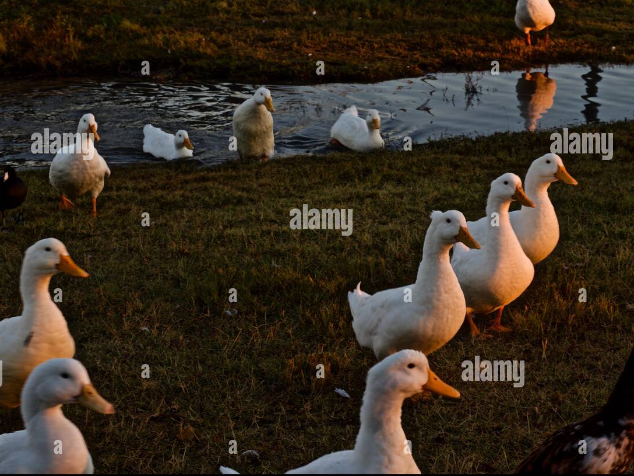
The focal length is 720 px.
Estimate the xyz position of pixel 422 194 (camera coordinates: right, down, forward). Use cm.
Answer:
(140, -57, 958)

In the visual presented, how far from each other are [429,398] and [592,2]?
20.7 meters

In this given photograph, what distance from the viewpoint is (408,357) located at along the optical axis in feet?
12.1

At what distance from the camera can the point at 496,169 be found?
10.5 metres

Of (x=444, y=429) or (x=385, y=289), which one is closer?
(x=444, y=429)

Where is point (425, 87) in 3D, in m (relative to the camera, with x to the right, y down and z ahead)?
(2.45, -3.39, 16.34)

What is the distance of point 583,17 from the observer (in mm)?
21213

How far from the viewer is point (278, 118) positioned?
14.4 m

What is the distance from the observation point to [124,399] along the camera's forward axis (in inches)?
210

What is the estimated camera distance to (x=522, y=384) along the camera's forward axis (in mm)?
5458

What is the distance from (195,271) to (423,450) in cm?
338

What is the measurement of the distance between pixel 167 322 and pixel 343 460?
318 centimetres

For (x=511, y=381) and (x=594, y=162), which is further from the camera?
(x=594, y=162)

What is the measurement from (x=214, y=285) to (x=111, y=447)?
2.17 metres

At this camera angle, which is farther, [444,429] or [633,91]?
[633,91]

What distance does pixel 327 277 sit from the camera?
7.00 m

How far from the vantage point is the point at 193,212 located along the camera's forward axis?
360 inches

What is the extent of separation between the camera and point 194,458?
4.71m

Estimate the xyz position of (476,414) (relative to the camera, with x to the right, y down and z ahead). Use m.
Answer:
(1.14, 1.26, 5.15)

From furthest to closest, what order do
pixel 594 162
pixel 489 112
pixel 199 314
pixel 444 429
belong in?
pixel 489 112, pixel 594 162, pixel 199 314, pixel 444 429

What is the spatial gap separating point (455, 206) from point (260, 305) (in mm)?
3475

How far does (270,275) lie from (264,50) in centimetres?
1222

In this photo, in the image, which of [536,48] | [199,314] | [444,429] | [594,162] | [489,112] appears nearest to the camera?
[444,429]
